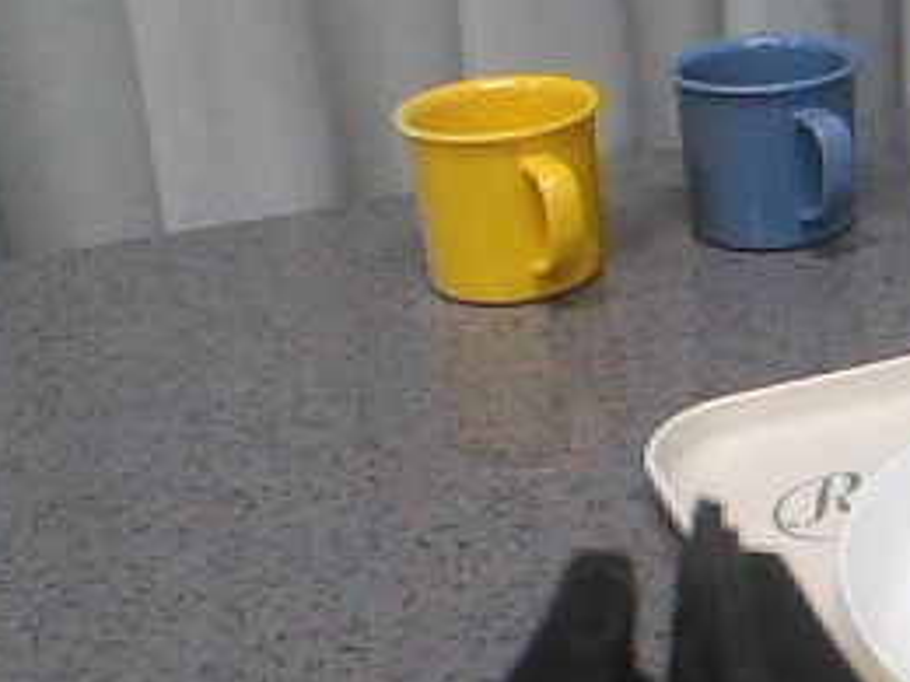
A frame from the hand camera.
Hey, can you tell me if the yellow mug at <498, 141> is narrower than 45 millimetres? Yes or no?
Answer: no
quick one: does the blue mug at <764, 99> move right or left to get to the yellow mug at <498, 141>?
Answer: left
